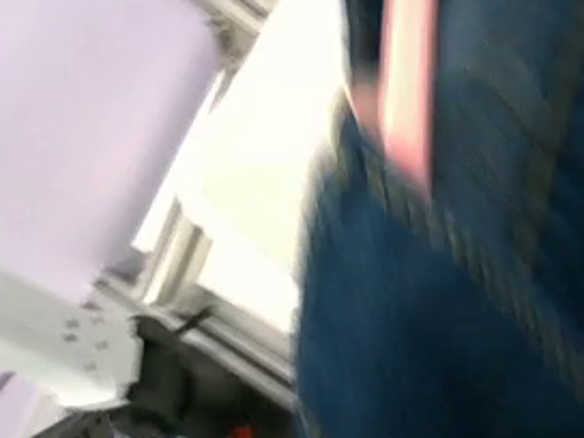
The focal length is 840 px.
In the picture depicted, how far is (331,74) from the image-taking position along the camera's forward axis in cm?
61.0

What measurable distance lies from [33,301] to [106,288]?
0.42 m

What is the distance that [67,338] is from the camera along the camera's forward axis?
560 millimetres

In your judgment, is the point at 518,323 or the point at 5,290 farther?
the point at 5,290

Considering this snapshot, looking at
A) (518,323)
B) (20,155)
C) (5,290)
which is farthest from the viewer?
(20,155)

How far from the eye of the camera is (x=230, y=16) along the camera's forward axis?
2.801ft

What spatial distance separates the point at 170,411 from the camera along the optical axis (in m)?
0.63

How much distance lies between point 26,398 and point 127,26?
420 mm

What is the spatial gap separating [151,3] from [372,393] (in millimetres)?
864

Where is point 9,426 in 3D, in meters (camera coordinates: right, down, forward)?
(-0.314, 0.232, 0.941)

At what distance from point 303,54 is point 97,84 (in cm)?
38.2

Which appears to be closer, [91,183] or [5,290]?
[5,290]

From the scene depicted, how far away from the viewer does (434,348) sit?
0.12 meters

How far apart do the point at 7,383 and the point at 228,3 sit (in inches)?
18.42

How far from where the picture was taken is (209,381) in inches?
26.81

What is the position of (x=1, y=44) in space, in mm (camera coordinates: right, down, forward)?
(-276, -164, 847)

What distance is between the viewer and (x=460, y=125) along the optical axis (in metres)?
0.13

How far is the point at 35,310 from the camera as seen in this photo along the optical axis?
54.1cm

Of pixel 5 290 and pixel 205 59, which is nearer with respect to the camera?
pixel 5 290

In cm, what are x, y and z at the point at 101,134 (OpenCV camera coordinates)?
(-20.1, -8.8, 93.3)

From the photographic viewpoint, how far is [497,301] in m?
0.12

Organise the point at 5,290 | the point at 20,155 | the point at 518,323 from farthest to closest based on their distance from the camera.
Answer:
the point at 20,155 → the point at 5,290 → the point at 518,323

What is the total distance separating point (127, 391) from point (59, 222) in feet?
1.20
